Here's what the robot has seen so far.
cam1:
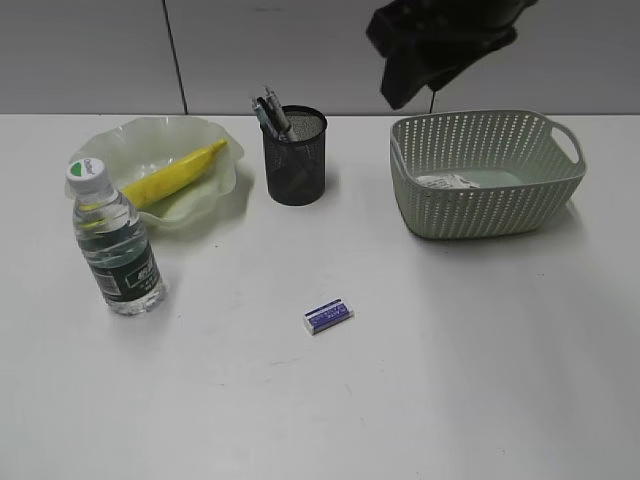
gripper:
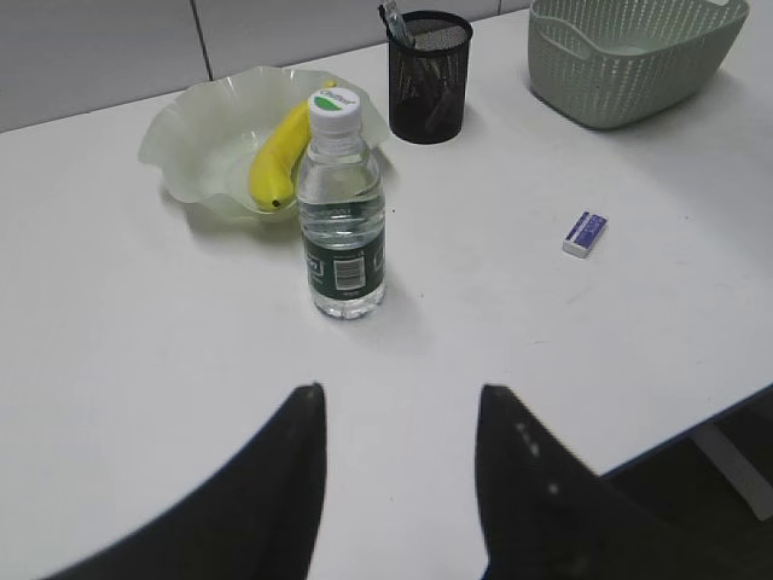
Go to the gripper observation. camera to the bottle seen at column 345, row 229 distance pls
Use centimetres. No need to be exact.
The bottle seen at column 345, row 229 sits about 37 centimeters away.
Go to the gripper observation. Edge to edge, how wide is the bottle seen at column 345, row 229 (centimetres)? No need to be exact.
Roughly 5 centimeters.
